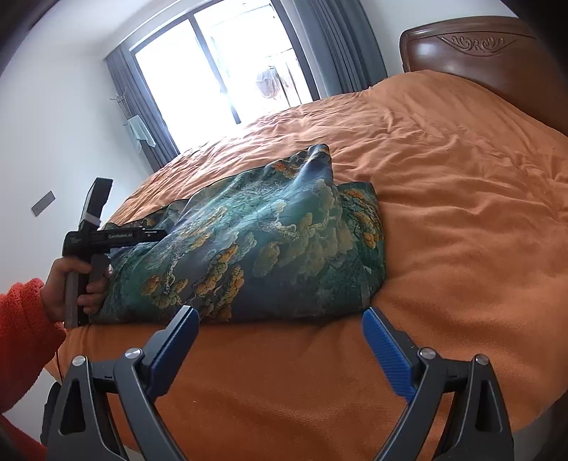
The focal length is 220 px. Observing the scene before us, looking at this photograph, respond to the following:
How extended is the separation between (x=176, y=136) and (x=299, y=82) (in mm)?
1784

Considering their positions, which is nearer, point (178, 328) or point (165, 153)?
point (178, 328)

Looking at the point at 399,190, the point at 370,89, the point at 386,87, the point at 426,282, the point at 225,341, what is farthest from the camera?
the point at 370,89

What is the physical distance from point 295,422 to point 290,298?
97 millimetres

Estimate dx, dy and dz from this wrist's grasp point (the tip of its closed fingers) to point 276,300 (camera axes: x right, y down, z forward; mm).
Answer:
(-3, 9, 46)

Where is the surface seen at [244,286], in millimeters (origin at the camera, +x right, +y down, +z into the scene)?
(-30, 36, 183)

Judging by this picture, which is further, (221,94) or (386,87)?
(221,94)

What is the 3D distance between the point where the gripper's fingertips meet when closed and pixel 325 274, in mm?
56

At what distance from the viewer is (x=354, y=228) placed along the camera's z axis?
21.3 centimetres

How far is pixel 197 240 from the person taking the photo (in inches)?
9.41

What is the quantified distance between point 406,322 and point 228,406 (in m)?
0.145

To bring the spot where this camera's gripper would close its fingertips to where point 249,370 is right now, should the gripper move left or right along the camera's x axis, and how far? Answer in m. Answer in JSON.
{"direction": "left", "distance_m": 0.024}

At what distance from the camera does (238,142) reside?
0.845 m

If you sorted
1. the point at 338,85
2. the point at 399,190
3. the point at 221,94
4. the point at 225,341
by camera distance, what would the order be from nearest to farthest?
1. the point at 225,341
2. the point at 399,190
3. the point at 338,85
4. the point at 221,94

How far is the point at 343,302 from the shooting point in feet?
0.536

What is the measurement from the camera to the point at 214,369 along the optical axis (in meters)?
0.158

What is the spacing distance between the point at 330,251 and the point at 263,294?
0.216 feet

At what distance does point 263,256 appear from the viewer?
189mm

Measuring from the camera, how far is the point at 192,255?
223 millimetres

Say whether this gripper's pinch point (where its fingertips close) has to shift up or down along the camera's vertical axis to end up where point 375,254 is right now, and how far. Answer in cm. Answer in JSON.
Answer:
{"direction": "up", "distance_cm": 2.7}

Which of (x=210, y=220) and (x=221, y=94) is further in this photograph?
(x=221, y=94)

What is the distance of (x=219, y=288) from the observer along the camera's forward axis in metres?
0.190

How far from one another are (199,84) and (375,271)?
2.978 metres

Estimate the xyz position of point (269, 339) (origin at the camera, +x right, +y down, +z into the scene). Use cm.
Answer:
(-0.8, 7.9, 17.0)

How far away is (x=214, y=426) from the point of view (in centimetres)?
11.4

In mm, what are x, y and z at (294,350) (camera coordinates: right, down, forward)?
(12, 82, 155)

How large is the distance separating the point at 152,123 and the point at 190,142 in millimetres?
645
